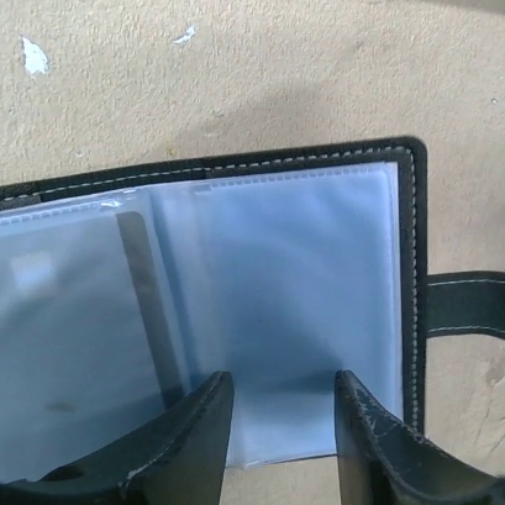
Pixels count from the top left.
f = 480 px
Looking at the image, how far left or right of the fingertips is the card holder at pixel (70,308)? left: 5.2 centimeters
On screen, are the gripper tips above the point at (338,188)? no
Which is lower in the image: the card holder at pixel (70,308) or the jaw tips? the jaw tips
